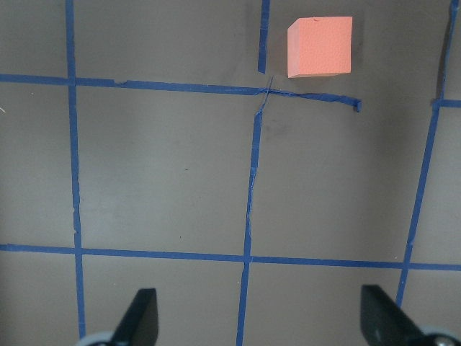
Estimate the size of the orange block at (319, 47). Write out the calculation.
Actual size ≈ 7.6 cm
Edges: (287, 47), (350, 47)
Size in the image = 350 - 287 = 63 px
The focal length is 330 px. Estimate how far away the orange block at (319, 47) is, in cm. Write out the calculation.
Depth = focal length × actual size / size in the image = 330 × 7.6 / 63 = 39.8 cm
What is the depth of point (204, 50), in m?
0.424
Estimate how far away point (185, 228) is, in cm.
47.8
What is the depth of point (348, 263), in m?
0.493
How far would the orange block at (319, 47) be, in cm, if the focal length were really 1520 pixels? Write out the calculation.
Depth = focal length × actual size / size in the image = 1520 × 7.6 / 63 = 183.4 cm
